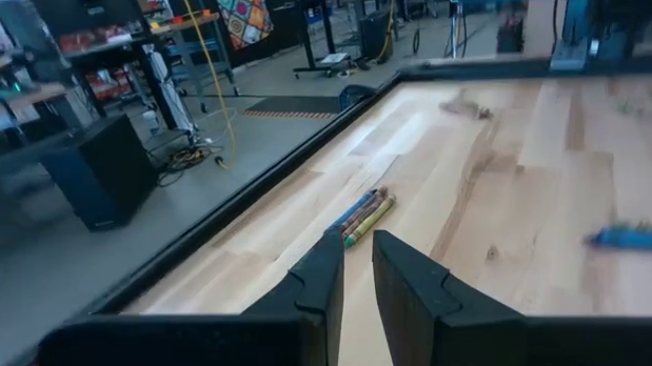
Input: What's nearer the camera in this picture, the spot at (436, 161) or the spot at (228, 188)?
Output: The spot at (436, 161)
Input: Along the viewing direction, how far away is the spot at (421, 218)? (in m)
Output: 0.34 m
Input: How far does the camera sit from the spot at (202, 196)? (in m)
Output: 2.34 m
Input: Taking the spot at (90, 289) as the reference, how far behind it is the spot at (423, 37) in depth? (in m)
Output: 3.13 m
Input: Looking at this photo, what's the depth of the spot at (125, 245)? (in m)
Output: 2.00 m
